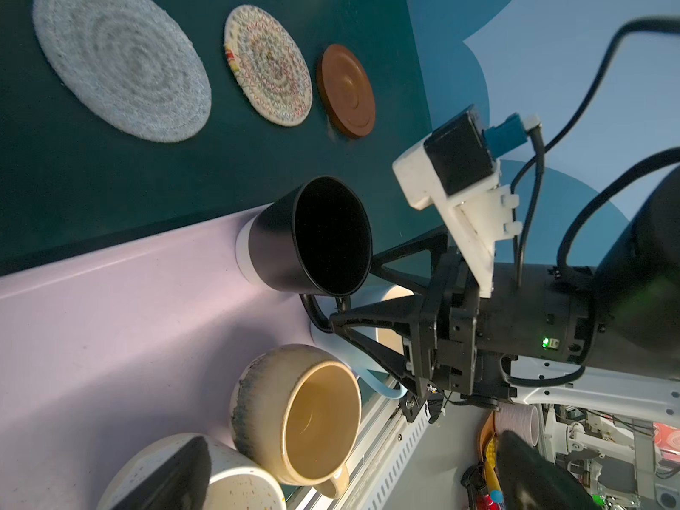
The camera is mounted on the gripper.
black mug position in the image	(276, 247)
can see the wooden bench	NO.
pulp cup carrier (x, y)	No pulp cup carrier in this image.
